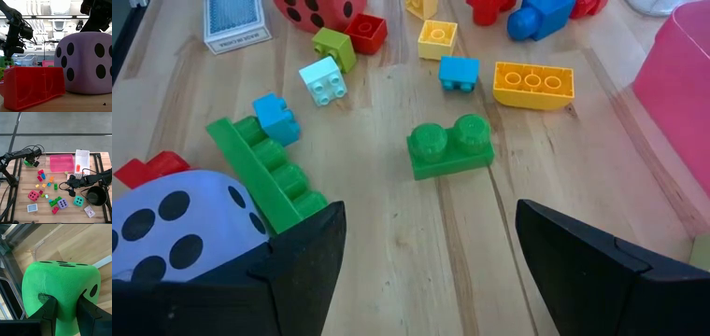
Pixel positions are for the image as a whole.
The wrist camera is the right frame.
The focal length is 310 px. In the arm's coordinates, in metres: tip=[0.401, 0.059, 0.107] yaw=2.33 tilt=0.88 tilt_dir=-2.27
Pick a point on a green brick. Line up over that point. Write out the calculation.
Green brick: pixel (449, 145)
Where the gripper would land: (448, 276)
Error right in the image ≈ 0.007 m
Error up in the image ≈ 0.087 m
Image right, in the arm's axes = (cos(yaw), sin(yaw)) = (cos(2.33), sin(2.33)) = (-0.688, 0.725)
Image up, in the arm's axes = (-sin(yaw), cos(yaw)) = (-0.725, -0.688)
Move = error right × image right + error up × image up = 0.007 × (-0.688, 0.725) + 0.087 × (-0.725, -0.688) = (-0.068, -0.055) m
Target = tip + move = (0.401, 0.059) + (-0.068, -0.055) = (0.333, 0.004) m
Distance to move = √((-0.068)² + (-0.055)²) = 0.087 m
Lined up before the move (within 0.02 m)? 0.087 ≥ 0.02, so no
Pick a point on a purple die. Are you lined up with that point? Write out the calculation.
Purple die: pixel (177, 224)
Where the gripper would land: (448, 276)
Error right in the image ≈ -0.135 m
Error up in the image ≈ 0.013 m
Image right, in the arm's axes = (cos(yaw), sin(yaw)) = (cos(2.33), sin(2.33)) = (-0.688, 0.725)
Image up, in the arm's axes = (-sin(yaw), cos(yaw)) = (-0.725, -0.688)
Move = error right × image right + error up × image up = -0.135 × (-0.688, 0.725) + 0.013 × (-0.725, -0.688) = (0.083, -0.107) m
Target = tip + move = (0.401, 0.059) + (0.083, -0.107) = (0.484, -0.048) m
Distance to move = √(0.083² + (-0.107)²) = 0.135 m
Lined up (within 0.02 m)? 0.135 ≥ 0.02, so no
